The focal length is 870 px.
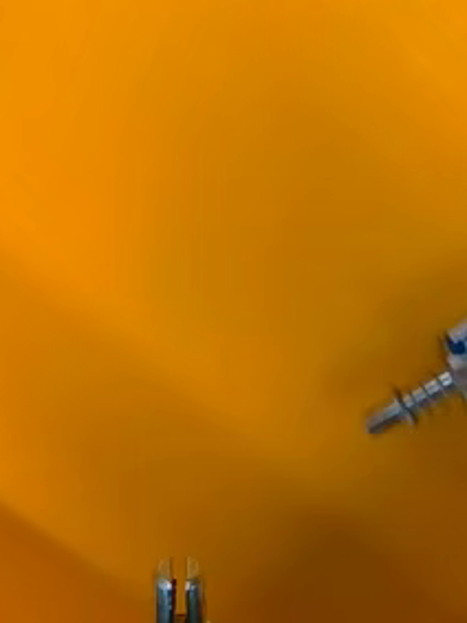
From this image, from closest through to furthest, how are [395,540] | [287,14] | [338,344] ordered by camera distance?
[287,14] → [338,344] → [395,540]

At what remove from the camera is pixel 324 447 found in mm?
206

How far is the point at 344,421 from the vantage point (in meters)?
0.204

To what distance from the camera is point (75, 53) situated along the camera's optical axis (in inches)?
6.72

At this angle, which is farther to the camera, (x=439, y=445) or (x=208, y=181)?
(x=439, y=445)

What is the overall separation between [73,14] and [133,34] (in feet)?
0.041

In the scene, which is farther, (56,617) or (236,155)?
(56,617)

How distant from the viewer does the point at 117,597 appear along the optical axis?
0.222 m

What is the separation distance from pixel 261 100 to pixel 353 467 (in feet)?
0.294

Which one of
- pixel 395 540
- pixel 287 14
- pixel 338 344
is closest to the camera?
pixel 287 14

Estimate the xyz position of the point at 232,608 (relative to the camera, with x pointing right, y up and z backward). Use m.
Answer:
(-0.001, -0.076, -0.225)

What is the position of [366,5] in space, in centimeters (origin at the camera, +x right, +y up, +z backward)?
(2.6, 6.0, -16.7)

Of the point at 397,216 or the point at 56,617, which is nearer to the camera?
the point at 397,216

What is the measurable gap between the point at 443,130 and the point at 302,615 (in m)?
0.127

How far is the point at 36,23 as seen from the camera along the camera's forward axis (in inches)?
6.63

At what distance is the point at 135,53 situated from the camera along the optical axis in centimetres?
17.1

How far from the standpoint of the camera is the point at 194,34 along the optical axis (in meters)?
0.169

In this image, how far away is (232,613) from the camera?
22.6 centimetres

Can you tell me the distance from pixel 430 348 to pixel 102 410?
0.076 metres

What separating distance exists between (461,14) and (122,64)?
0.067 metres

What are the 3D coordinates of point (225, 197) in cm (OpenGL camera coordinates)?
(-0.2, 2.4, -18.2)

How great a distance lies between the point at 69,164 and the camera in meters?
0.180

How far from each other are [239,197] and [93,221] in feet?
0.104
